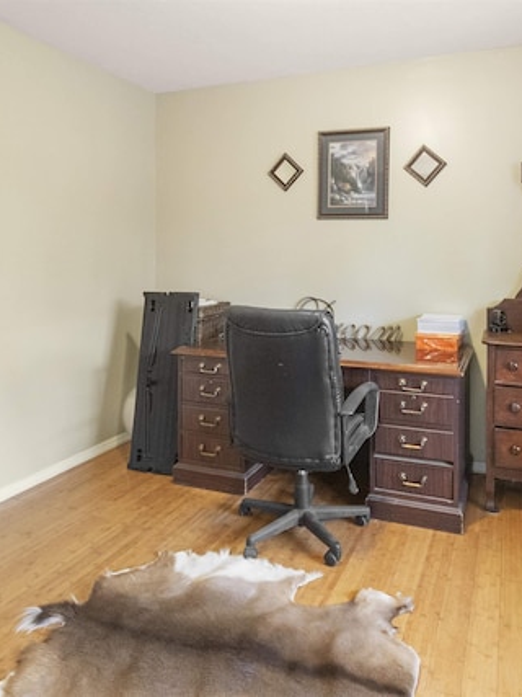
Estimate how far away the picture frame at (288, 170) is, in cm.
350.4
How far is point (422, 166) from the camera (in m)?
3.180
